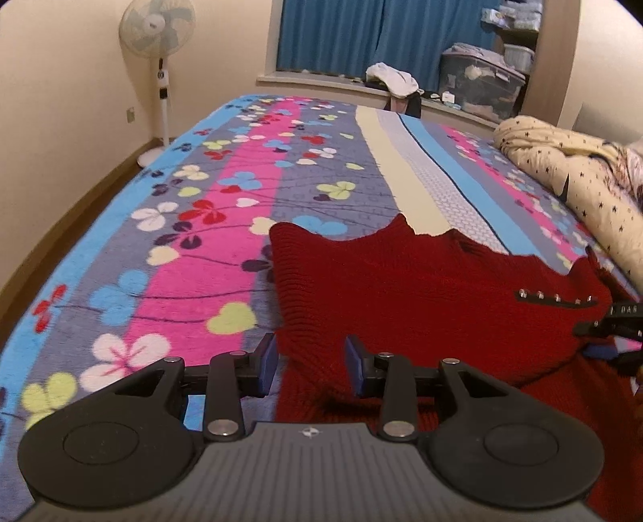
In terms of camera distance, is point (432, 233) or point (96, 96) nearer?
point (432, 233)

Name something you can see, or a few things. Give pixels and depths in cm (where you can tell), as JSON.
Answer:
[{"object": "red knit sweater", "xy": [422, 289], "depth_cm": 29.4}, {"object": "plastic storage box", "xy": [478, 84], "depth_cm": 158.1}, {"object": "white cloth", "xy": [396, 78], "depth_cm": 160.7}, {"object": "standing fan", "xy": [159, 31]}, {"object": "flowered bed blanket", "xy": [181, 249], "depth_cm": 32.9}]

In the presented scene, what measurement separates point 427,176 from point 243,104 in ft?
2.477

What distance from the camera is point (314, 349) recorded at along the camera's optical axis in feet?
0.704

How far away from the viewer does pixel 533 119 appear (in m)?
0.945

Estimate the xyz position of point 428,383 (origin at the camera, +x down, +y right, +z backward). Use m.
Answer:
(0.039, 0.039, -0.091)

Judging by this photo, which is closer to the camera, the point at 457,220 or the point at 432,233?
the point at 432,233

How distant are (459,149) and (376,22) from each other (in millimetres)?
1690

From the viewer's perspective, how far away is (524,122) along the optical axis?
0.967m

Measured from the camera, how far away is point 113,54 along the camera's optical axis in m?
1.019

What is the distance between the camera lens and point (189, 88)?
1.523 metres

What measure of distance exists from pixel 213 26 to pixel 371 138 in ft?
4.651

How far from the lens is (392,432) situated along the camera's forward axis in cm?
5.8

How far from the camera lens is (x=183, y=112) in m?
1.616

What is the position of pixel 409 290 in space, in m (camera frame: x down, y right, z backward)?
(0.021, 0.097, -0.291)

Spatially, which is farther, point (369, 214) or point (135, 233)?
point (369, 214)

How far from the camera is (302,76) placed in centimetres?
188.3

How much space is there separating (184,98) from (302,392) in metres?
1.972
